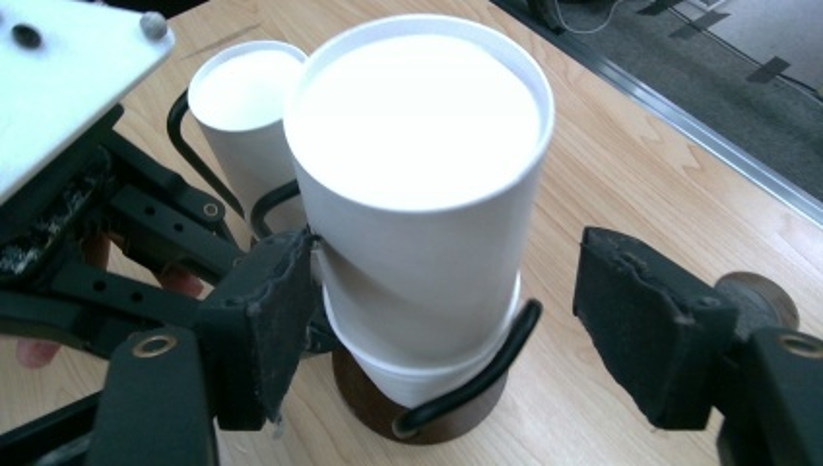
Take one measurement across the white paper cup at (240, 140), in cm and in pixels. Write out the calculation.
Physical size ≈ 7.0 cm
Edges: (235, 195), (250, 43)
Apparent size = √((250 − 235)² + (195 − 43)²) = 153 px
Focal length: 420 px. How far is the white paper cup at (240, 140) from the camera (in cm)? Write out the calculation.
Depth = focal length × physical size / apparent size = 420 × 7.0 / 153 = 19.2 cm
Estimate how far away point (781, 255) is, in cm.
28.5
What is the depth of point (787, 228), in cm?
29.4
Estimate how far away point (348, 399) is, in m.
0.247
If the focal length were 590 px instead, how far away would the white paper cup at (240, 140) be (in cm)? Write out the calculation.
Depth = focal length × physical size / apparent size = 590 × 7.0 / 153 = 27.0 cm
